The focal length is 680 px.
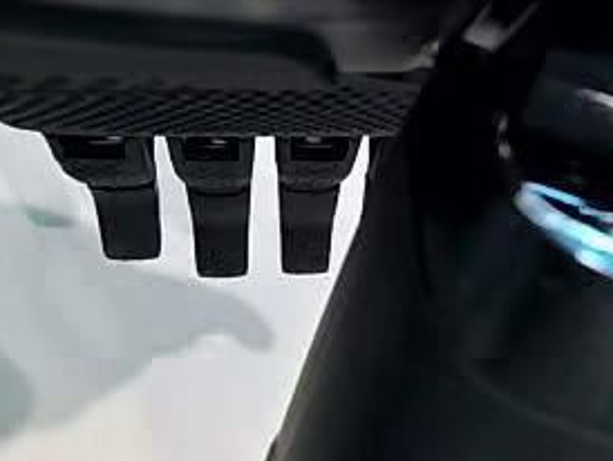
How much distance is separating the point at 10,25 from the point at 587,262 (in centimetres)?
5.2

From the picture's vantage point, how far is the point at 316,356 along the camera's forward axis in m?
0.082

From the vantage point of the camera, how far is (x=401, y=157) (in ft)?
0.223

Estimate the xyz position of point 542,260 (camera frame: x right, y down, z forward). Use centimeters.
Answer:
(2.0, 0.2, 5.6)

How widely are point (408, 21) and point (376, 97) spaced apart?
0.060 ft

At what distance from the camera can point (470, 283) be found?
0.060 m

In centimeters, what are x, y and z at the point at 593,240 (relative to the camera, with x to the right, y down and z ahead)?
(2.4, 0.1, 5.5)

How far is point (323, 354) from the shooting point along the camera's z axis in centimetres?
7.9

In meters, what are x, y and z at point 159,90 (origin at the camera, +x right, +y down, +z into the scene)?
(-0.016, -0.015, 0.073)

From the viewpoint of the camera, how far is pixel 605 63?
0.193 feet

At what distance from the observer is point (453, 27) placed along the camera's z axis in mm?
61

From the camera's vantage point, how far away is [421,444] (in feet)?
0.218

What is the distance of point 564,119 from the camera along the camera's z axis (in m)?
0.060

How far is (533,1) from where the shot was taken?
0.189ft
